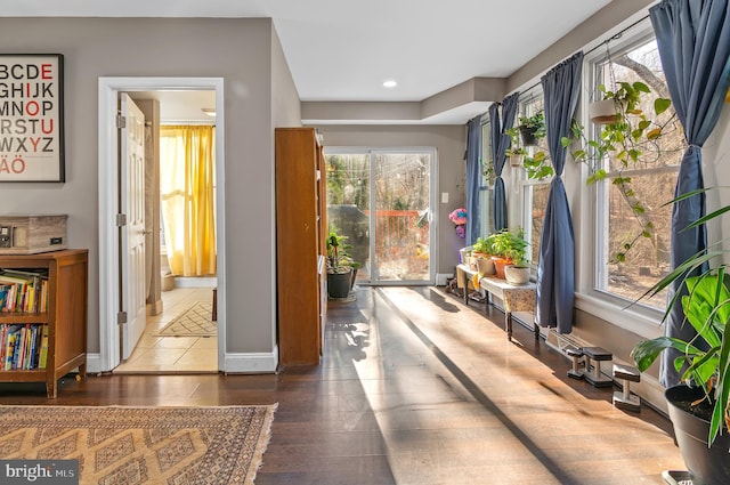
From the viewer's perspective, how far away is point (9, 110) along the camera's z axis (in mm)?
3096

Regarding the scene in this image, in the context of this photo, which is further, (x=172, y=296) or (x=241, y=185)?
(x=172, y=296)

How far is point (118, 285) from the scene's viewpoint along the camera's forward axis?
3.28 meters

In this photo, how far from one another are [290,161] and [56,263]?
161 cm

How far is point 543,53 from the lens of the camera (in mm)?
4051

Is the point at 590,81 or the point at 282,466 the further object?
the point at 590,81

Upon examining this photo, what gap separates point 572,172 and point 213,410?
308cm

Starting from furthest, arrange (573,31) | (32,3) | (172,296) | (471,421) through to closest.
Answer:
(172,296) → (573,31) → (32,3) → (471,421)

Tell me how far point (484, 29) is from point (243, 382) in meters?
3.20

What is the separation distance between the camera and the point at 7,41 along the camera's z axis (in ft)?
10.2

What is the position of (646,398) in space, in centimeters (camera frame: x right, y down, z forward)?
(167, 93, 269)

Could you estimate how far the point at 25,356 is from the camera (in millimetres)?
2781

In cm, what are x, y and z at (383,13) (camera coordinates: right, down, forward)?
(14, -166, 328)

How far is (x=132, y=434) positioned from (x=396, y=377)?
160cm

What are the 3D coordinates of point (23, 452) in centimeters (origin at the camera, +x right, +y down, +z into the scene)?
(-158, 97, 209)

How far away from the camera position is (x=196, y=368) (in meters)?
3.31

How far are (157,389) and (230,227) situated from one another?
1.15 metres

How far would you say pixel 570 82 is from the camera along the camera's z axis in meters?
3.48

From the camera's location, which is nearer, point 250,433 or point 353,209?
point 250,433

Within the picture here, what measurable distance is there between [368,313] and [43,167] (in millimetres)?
3193

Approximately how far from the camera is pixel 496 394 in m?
2.79

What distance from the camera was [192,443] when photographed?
86.7 inches

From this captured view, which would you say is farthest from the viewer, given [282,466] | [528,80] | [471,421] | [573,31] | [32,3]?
[528,80]
